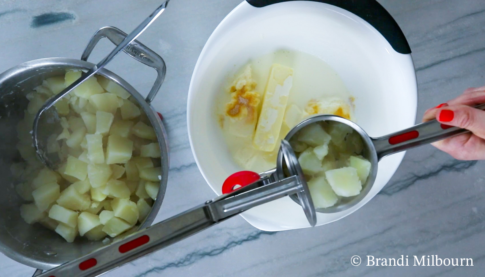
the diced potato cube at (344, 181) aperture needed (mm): 34
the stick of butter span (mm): 121
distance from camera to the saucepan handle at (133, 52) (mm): 487
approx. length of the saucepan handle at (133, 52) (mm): 94
